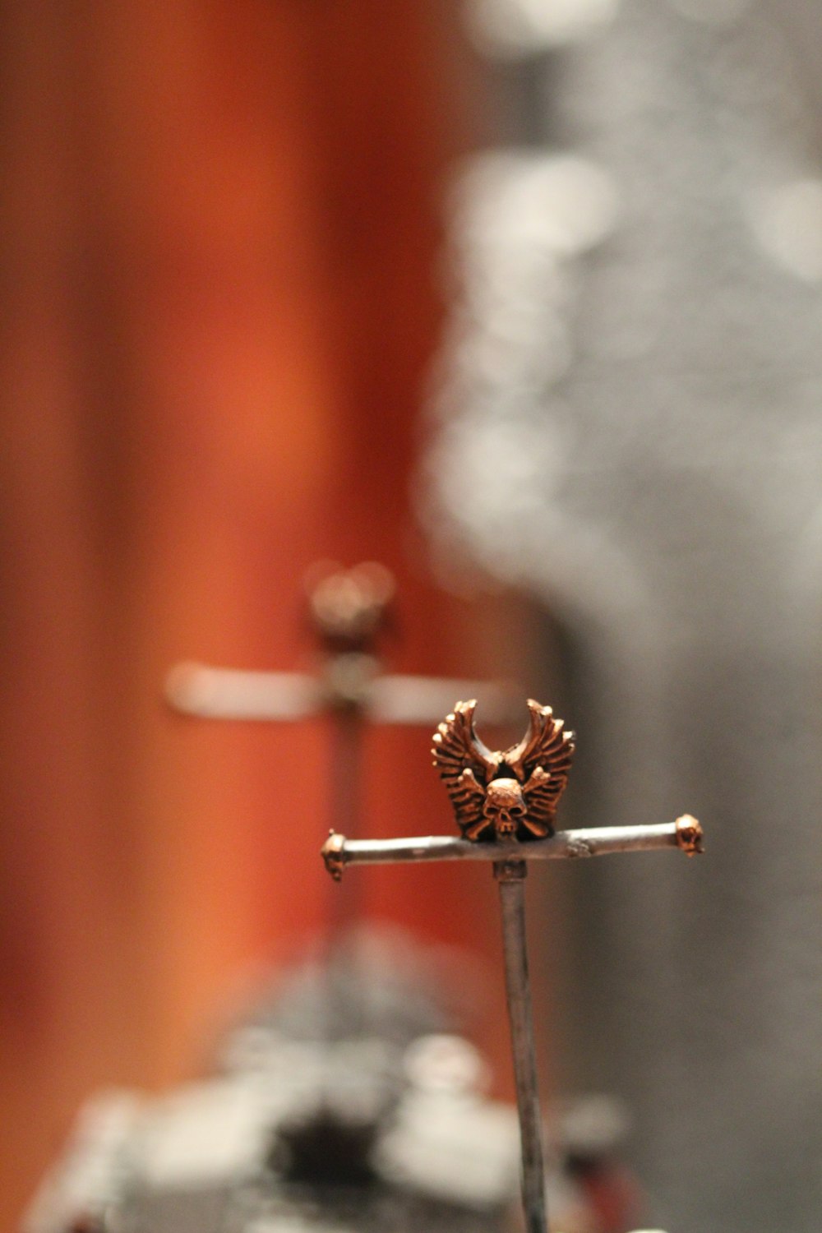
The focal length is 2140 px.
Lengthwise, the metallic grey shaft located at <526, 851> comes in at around 3 cm.
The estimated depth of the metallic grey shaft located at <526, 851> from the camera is 16 cm.
